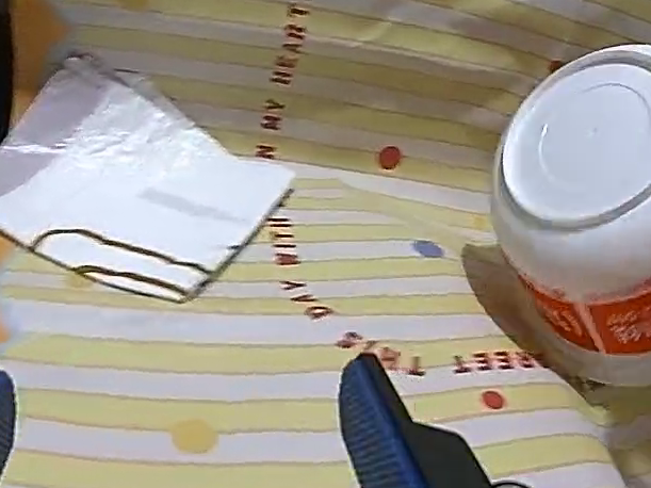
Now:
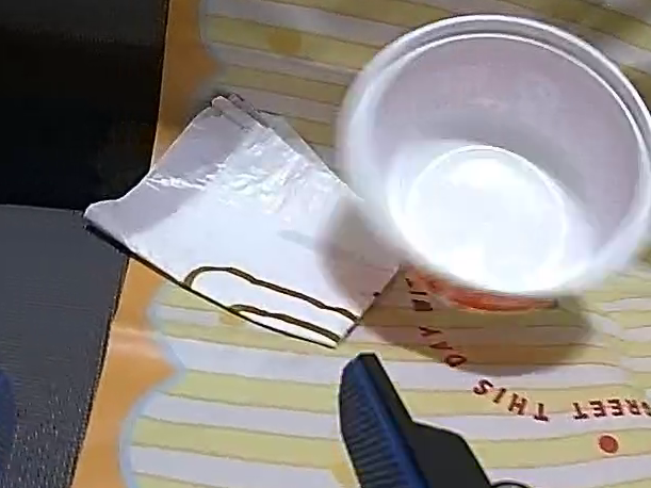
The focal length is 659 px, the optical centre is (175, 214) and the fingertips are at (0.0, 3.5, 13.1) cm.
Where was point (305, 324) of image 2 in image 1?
[153, 281]
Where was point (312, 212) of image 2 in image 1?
[176, 170]
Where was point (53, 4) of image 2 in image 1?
out of view
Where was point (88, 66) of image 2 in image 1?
out of view
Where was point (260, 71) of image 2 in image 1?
[111, 29]
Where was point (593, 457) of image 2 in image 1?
[478, 413]
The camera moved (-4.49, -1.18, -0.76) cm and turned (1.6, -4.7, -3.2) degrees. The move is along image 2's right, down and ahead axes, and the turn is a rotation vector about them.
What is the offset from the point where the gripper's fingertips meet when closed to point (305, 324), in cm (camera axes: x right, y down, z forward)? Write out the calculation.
Same point in image 1: (153, 281)
Lens distortion: small
With the camera's turn undone = (153, 281) rotated by (-1.6, 4.7, 3.2) degrees = (203, 300)
Disparity in x = 203 - 305 = -102 px
Pixels from centre = 203 - 175 = 28 px
Depth = (focal length * move right - pixels from centre * move ahead) / disparity = (659 * (-4.49) - 28 * (-0.76)) / (-102) = (-2958.91 - (-21.28)) / (-102) = -2937.63 / (-102) = 28.8 cm
Right of the camera ~ 5.8 cm
Down from the camera ~ 4.9 cm
Offset = (right, down, depth) - fingertips = (5.8, 4.9, 28.8) - (0.0, 3.5, 13.1) = (5.8, 1.4, 15.7) cm
Would closing now pinch that exact spot? no
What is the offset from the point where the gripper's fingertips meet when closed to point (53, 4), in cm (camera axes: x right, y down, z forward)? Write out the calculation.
Same point in image 1: out of view, so can't triangulate
Estimated depth ~ 31.6 cm
Right of the camera ~ -6.1 cm
Down from the camera ~ -10.6 cm
Offset = (right, down, depth) - fingertips = (-6.1, -10.6, 31.6) - (0.0, 3.5, 13.1) = (-6.1, -14.1, 18.5) cm
Would closing now pinch that exact spot? no
